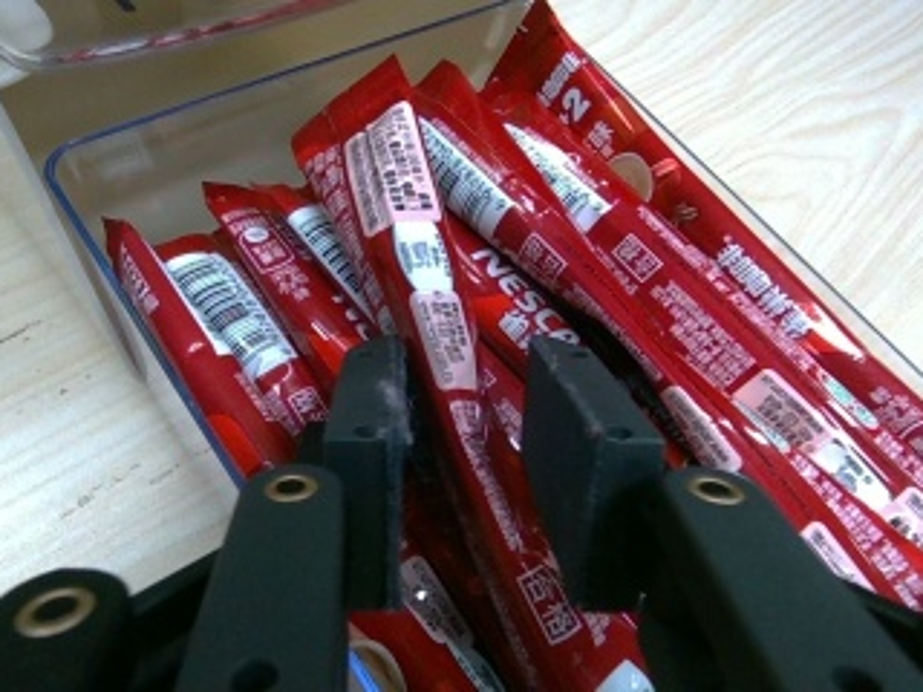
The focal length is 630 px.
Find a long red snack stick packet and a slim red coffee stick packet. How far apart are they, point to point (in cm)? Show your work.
Long red snack stick packet: pixel (546, 70), depth ≈ 15.2 cm
Slim red coffee stick packet: pixel (327, 327), depth ≈ 11.9 cm
Offset across the image ≈ 8.0 cm
Depth offset = 15.2 − 11.9 = 3.3 cm
Straight-line distance = √(offset across the image² + depth offset²) = √(8.0² + 3.3²) = 8.7 cm
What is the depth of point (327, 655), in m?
0.048
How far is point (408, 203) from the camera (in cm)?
10.0
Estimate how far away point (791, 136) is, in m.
0.274
